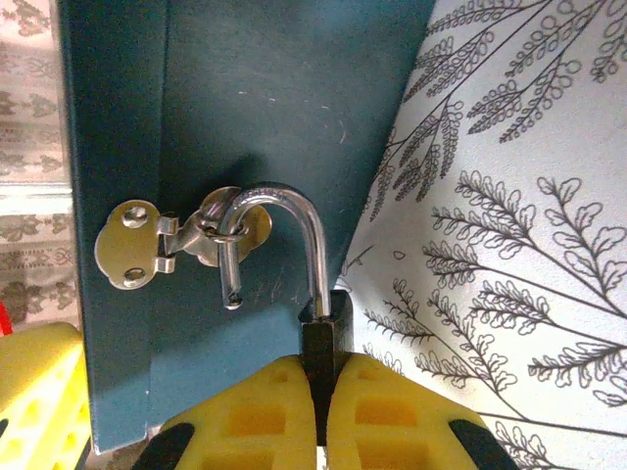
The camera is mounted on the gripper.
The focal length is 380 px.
[INFO] the tin at [245, 99] to the padlock at [319, 294] dist: 4.4 centimeters
[INFO] the hasp at [176, 241] z distance from camera: 8.1 centimeters
[INFO] pixel [380, 119] depth from viewpoint: 10.0 centimeters
[INFO] foreground pick, pixel [406, 318] vs the tin at [245, 99]: the tin at [245, 99]
[INFO] Euclidean distance the hasp at [176, 241] to pixel [487, 107]: 7.1 centimeters
[INFO] distance camera to the padlock at [319, 294]: 8.5 centimeters
